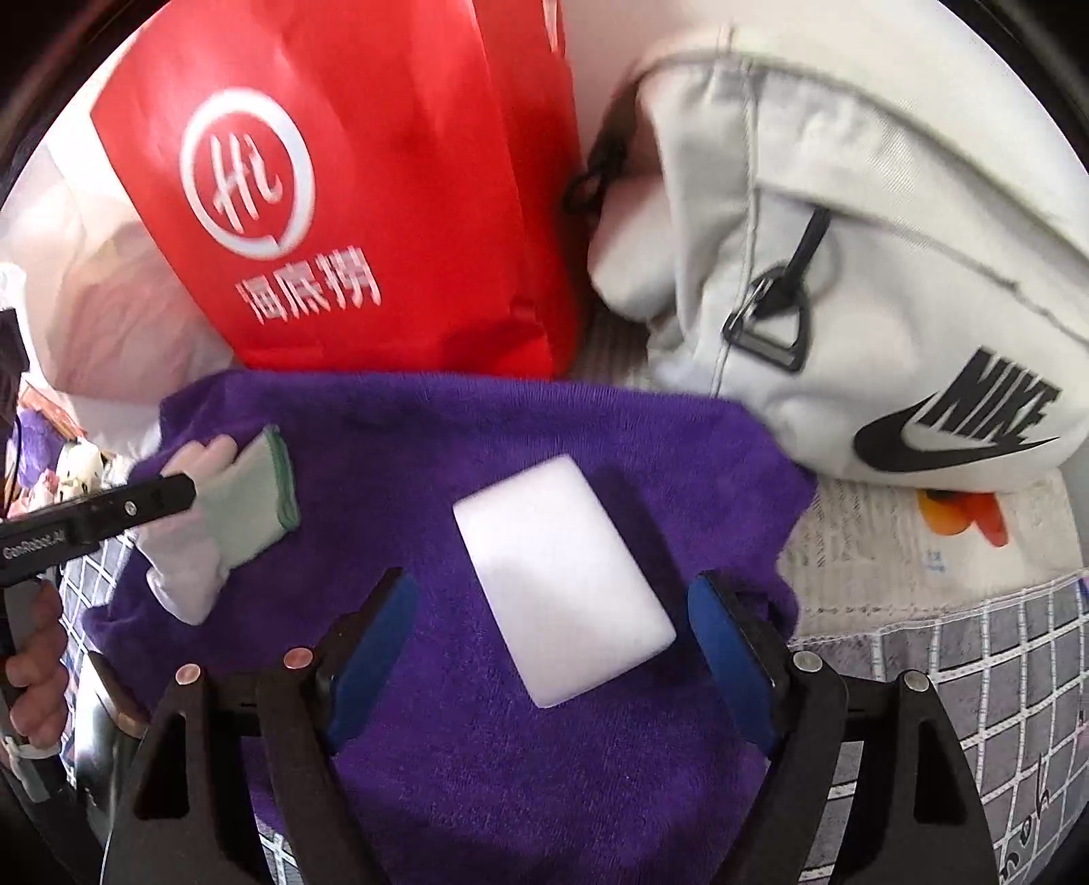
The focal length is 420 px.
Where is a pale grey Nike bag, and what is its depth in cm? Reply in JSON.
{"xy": [885, 273], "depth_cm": 9.6}
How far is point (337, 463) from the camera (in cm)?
20.5
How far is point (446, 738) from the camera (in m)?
0.13
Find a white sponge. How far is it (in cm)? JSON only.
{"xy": [562, 579], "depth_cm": 13.3}
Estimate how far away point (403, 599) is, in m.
0.10
